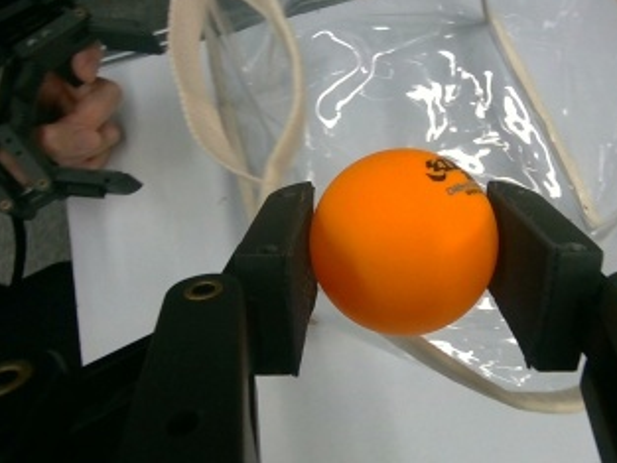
[INFO] camera-to-orange ball @ column 403, row 233 distance: 8.9cm
[INFO] the orange ball @ column 403, row 233_width: 4.2cm
